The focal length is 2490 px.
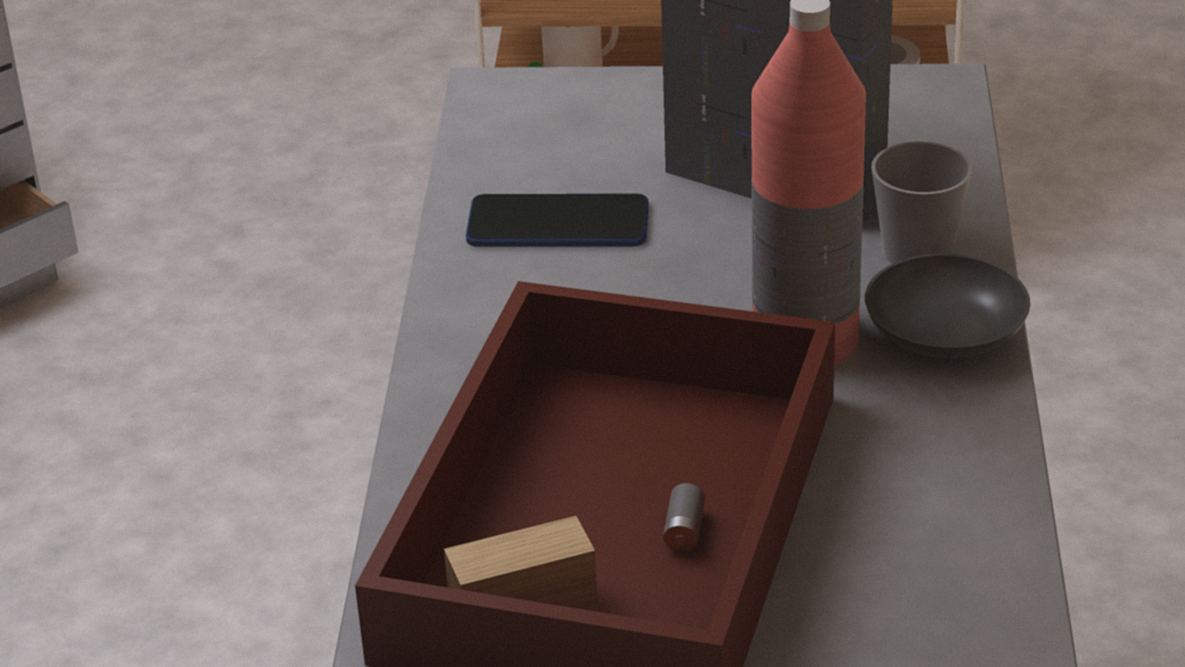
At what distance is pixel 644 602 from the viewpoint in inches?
70.94

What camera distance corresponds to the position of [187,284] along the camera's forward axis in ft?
12.084

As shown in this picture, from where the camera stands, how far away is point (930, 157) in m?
2.145

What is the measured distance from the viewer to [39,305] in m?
3.653

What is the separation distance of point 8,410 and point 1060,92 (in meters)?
1.744

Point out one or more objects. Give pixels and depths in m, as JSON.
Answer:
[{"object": "phone", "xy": [557, 220], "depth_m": 2.208}, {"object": "battery", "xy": [684, 518], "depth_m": 1.836}]

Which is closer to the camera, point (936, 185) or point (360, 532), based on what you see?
point (360, 532)

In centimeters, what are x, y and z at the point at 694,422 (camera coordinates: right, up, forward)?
(8.1, -7.1, 197.1)

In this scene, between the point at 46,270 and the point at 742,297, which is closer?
the point at 742,297

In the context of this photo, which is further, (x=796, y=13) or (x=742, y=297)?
(x=742, y=297)

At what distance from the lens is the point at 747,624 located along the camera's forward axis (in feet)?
5.718

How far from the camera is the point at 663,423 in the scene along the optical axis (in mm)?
1972

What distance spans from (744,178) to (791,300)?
26.5 centimetres

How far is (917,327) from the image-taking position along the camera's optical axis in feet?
6.768

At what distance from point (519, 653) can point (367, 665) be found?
0.394 ft

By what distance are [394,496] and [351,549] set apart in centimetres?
128.1

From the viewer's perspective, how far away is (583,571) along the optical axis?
5.800ft

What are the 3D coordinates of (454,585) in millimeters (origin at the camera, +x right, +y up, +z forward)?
(-97, -177, 1758)
